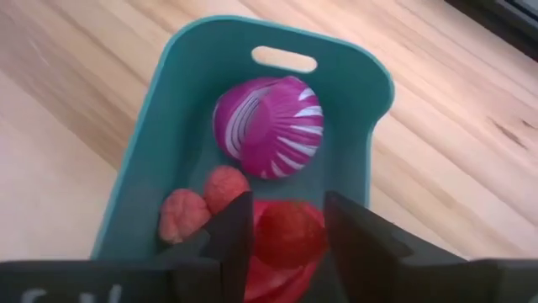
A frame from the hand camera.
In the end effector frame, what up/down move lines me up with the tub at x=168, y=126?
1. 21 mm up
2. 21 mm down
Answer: 1. 21 mm up
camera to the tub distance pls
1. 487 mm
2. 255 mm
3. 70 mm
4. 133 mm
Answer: 4. 133 mm
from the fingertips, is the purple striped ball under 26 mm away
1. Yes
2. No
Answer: 2. No
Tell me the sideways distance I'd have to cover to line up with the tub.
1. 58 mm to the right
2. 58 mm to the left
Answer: 2. 58 mm to the left
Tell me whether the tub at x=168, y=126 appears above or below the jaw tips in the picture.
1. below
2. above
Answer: 2. above
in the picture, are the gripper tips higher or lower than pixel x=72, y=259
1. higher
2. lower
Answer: 1. higher
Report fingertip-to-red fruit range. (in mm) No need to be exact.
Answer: 17 mm
